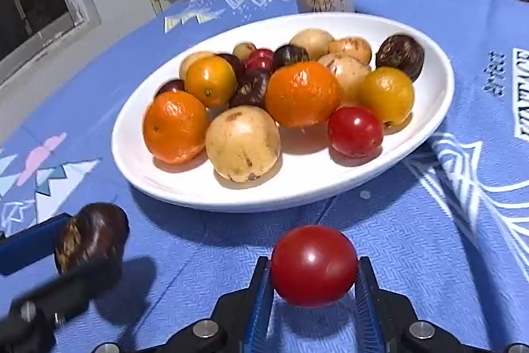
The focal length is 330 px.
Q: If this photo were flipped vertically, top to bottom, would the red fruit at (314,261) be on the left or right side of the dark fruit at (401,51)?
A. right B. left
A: B.
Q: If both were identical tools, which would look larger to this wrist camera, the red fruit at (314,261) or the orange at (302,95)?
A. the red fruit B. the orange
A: A.
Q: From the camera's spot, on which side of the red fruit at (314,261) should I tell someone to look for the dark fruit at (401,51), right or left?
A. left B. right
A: B.
